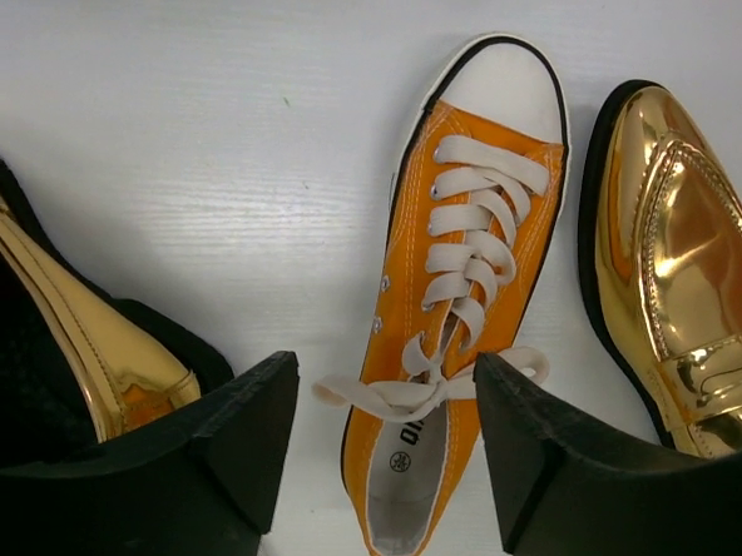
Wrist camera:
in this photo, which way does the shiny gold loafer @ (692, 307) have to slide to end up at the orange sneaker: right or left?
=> Left.
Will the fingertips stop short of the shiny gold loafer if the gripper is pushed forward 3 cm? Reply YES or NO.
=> YES.
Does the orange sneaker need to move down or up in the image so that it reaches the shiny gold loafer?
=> Down.
